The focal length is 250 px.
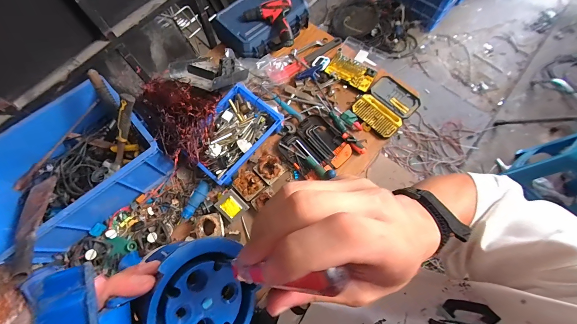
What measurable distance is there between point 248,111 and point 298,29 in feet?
1.513

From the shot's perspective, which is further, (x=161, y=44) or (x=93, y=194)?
(x=161, y=44)

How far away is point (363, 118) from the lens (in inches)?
38.74

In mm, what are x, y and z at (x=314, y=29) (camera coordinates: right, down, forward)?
(117, -590, 1120)

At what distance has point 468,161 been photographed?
70.06 inches

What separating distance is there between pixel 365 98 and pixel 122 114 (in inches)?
33.13

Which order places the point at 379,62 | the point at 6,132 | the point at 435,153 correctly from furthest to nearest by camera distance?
the point at 435,153 > the point at 379,62 > the point at 6,132

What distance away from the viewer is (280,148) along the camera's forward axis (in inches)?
36.33

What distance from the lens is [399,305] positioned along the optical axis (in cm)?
33.9

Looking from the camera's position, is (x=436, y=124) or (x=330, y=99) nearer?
(x=330, y=99)

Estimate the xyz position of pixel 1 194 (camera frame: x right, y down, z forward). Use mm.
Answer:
(-878, 99, 775)

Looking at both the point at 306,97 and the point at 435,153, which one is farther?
the point at 435,153

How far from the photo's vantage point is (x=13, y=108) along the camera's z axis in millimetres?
781

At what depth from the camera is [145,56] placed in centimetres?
125.0

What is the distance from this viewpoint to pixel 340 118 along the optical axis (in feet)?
3.164

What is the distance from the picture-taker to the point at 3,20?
886 mm

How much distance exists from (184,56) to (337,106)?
94.0 cm

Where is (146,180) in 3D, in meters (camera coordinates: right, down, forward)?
(-0.461, 0.062, 0.821)

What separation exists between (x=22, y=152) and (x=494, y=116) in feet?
9.613

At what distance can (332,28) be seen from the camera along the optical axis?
211.6 centimetres

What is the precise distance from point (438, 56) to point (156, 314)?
9.249 ft

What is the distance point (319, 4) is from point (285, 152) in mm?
1757

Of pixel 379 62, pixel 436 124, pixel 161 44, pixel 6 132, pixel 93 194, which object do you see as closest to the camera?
pixel 93 194
